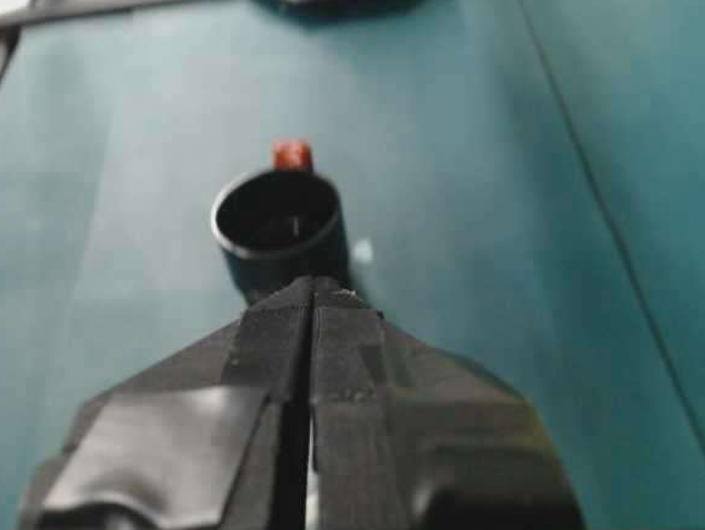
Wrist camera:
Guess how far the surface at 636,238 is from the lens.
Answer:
~18.2 in
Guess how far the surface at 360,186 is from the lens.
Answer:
~20.6 in
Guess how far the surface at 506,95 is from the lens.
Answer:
~22.6 in
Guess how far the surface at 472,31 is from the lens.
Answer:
~25.2 in
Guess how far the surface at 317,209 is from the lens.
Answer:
~17.7 in
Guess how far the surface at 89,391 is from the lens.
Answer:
~16.9 in
